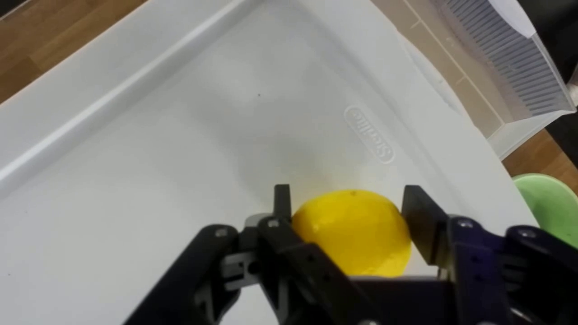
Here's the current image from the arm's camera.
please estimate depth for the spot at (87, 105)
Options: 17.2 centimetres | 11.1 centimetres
17.2 centimetres

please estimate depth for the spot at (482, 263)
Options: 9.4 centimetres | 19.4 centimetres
9.4 centimetres

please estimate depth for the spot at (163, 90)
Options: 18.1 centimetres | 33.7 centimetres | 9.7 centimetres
18.1 centimetres

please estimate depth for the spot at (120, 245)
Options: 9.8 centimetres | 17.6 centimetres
17.6 centimetres

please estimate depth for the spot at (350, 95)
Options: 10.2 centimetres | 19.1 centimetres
19.1 centimetres

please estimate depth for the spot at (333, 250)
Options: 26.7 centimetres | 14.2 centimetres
14.2 centimetres

